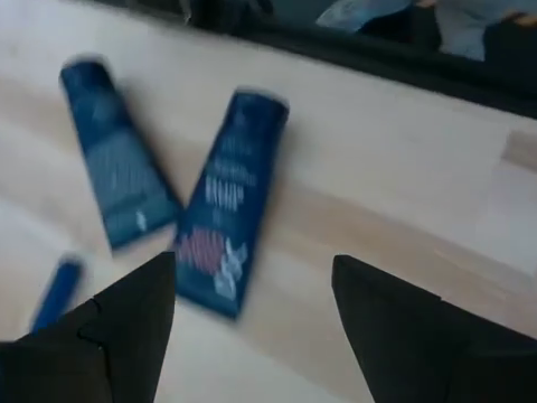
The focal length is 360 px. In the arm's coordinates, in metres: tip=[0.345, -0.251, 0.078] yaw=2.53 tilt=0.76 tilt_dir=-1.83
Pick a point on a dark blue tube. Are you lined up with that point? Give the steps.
Dark blue tube: at (217, 227)
Spot straight below the gripper: (289, 292)
Gap right in the image ≈ -0.029 m
Gap up in the image ≈ 0.029 m
Image right, in the arm's axes = (cos(yaw), sin(yaw)) = (cos(2.53), sin(2.53)) = (-0.819, 0.574)
Image up, in the arm's axes = (-sin(yaw), cos(yaw)) = (-0.574, -0.819)
Move = gap right × image right + gap up × image up = -0.029 × (-0.819, 0.574) + 0.029 × (-0.574, -0.819) = (0.007, -0.040) m
New position = tip + move = (0.345, -0.251) + (0.007, -0.040) = (0.352, -0.291) m
Distance to move = √(0.007² + (-0.040)²) = 0.041 m
Lined up (within 0.02 m)? 0.041 ≥ 0.02, so no
